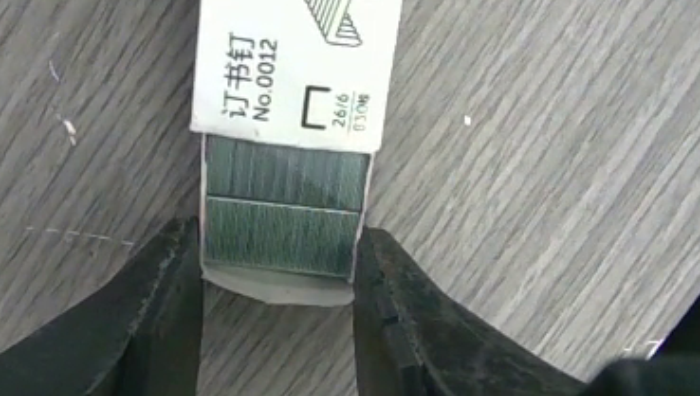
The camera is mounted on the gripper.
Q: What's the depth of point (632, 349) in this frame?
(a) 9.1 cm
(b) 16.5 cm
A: b
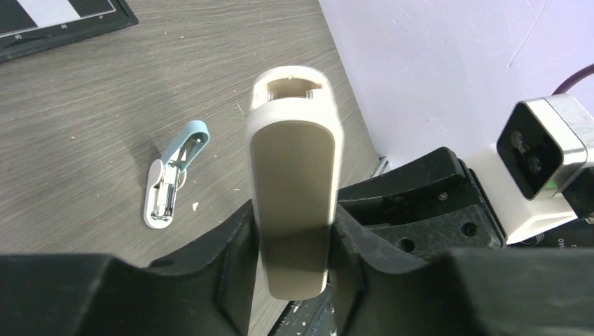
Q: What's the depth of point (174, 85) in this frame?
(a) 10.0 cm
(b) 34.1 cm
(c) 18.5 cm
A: b
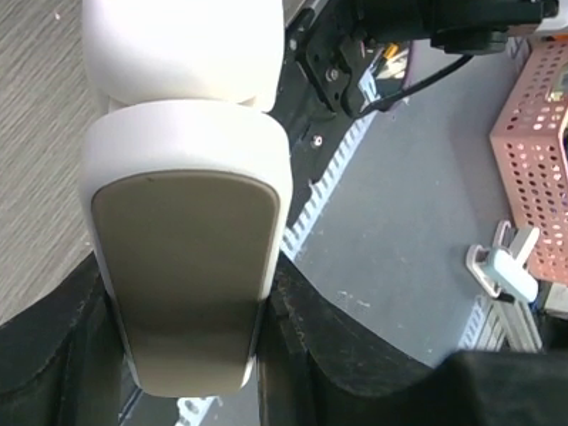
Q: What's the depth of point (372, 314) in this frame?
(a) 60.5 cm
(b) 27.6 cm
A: a
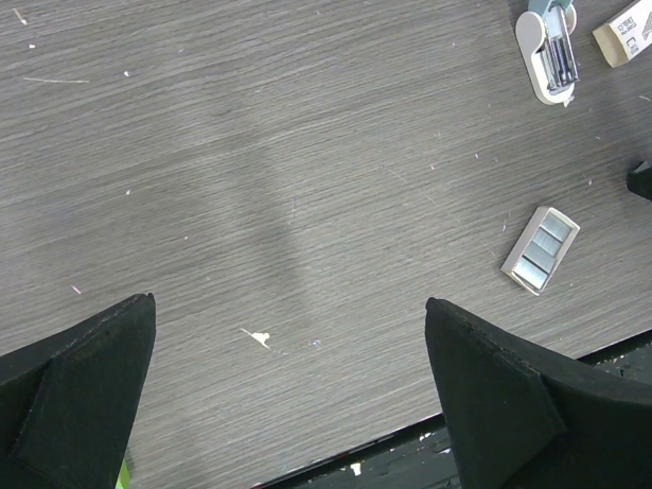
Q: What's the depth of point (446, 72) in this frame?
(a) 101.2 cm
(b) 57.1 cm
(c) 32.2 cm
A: c
